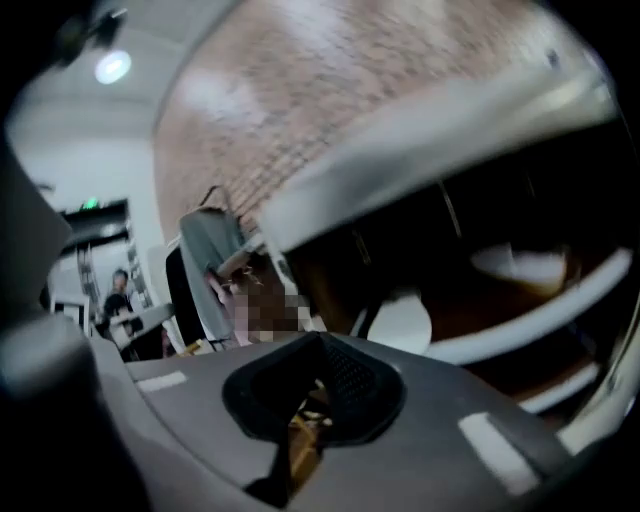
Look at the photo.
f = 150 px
camera depth of the spot at pixel (439,134) = 3.8in
the spot at pixel (362,203) depth from viewpoint = 5.9in
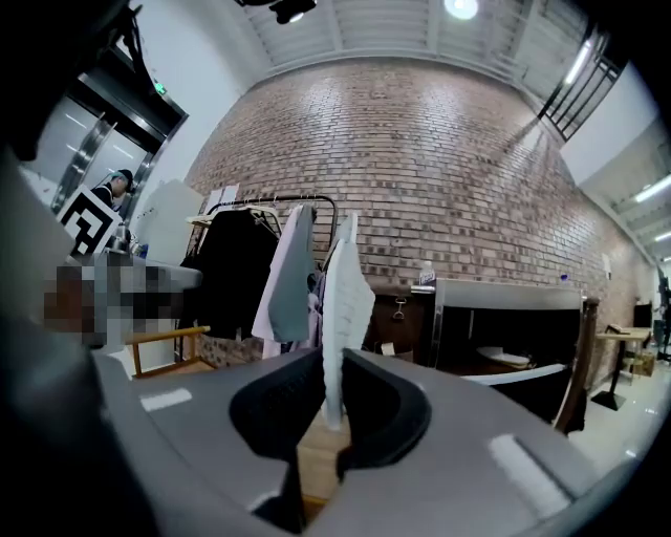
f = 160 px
camera depth of the spot at pixel (224,348) = 39.4in
the spot at pixel (468,177) depth from viewpoint = 35.2in
